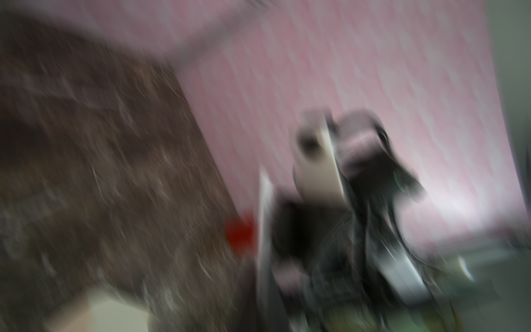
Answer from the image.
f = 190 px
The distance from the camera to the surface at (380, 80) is 61.8 centimeters.
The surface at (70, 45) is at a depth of 34.6 centimeters.
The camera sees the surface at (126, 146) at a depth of 38.3 centimeters.
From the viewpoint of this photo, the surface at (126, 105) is 41.9 centimeters away.
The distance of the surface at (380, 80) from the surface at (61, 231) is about 84.0 centimeters.
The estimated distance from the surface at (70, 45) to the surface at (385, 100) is 83.5 centimeters.
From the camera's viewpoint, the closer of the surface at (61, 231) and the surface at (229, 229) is the surface at (61, 231).
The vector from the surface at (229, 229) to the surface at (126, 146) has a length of 38.2 centimeters.
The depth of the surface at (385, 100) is 63.1 centimeters.
